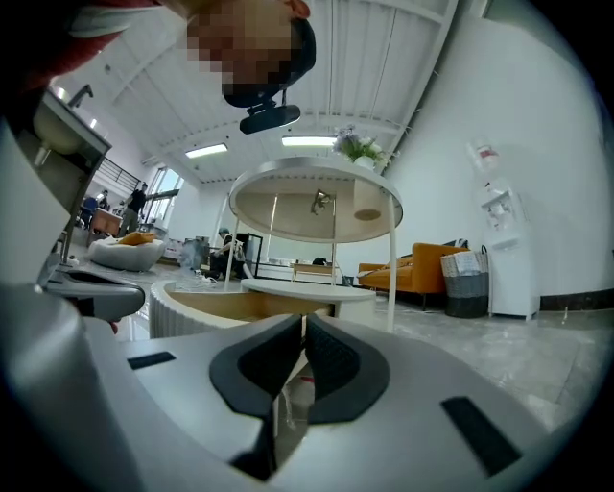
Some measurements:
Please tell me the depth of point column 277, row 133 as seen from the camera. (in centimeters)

246.0 cm

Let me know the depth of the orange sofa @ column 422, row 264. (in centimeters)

96.2 cm

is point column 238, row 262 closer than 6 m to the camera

yes

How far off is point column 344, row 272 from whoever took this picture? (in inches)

135.3 in

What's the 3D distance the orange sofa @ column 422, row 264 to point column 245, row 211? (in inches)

49.3 in

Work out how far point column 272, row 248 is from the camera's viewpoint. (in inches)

150.9 in

